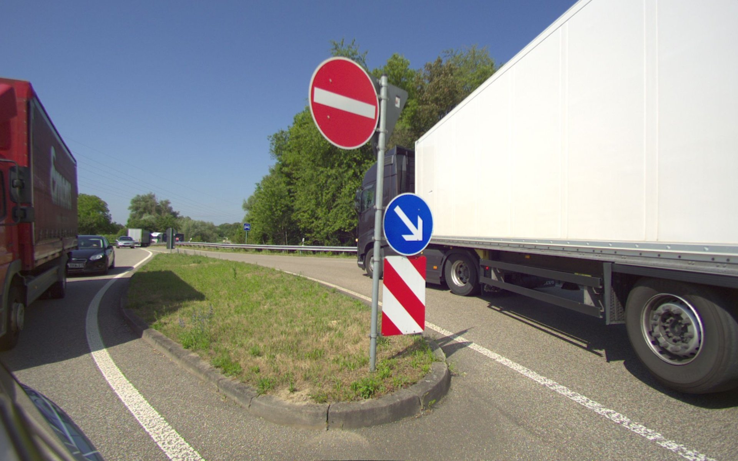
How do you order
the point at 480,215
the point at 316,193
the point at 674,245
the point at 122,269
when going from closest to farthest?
the point at 674,245, the point at 480,215, the point at 122,269, the point at 316,193

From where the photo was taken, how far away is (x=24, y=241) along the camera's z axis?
5.38 meters

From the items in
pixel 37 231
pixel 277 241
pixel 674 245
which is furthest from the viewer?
pixel 277 241

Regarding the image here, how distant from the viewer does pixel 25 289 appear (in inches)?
221

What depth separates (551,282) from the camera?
7.74 metres

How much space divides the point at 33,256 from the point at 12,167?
4.08 feet

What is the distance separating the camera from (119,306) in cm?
764

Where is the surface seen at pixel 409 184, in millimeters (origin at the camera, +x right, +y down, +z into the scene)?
(1270, -1219, 10640)

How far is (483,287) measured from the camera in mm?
8247

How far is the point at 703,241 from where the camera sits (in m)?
3.11

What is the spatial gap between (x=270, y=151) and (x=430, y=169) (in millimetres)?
53183

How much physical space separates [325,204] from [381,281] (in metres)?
23.5

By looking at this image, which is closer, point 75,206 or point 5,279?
point 5,279

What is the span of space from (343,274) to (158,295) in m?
6.20

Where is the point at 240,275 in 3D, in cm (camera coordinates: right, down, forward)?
(-402, 146, 1259)

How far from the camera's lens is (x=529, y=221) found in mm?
5566

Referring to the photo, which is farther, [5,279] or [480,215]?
[480,215]

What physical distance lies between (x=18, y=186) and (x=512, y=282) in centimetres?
772

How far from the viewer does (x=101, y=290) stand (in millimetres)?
10393

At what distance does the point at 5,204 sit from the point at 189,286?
200 inches

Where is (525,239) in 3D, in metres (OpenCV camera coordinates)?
(2.44, 0.15, 5.76)

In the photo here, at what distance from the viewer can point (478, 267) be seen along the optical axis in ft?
27.7

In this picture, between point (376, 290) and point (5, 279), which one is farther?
point (376, 290)
